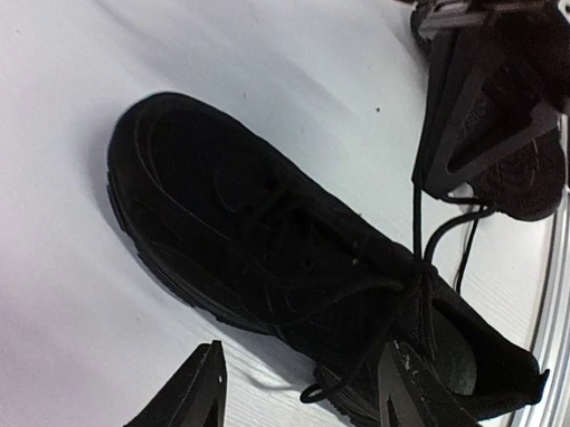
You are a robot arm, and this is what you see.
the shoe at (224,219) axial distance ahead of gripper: 8.1 cm
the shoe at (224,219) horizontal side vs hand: left
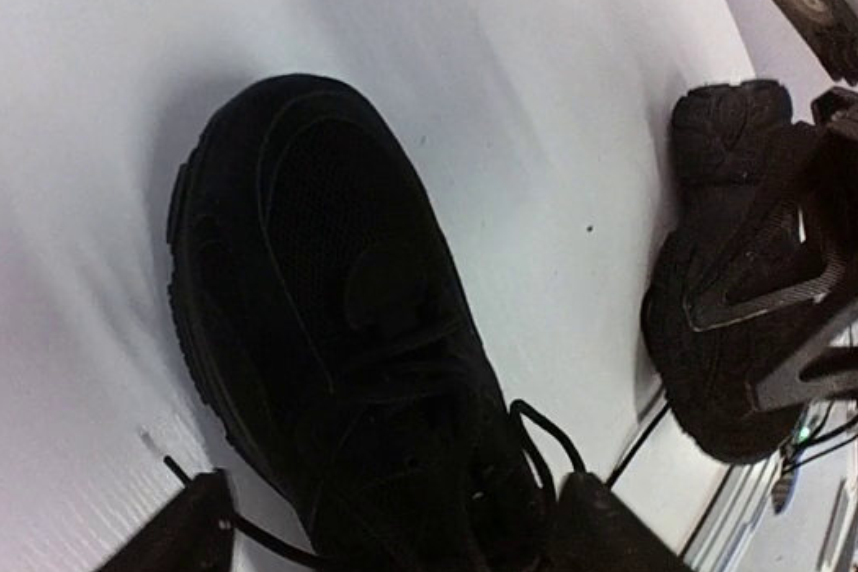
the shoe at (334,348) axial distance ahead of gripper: 5.6 cm
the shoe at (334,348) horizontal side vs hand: left
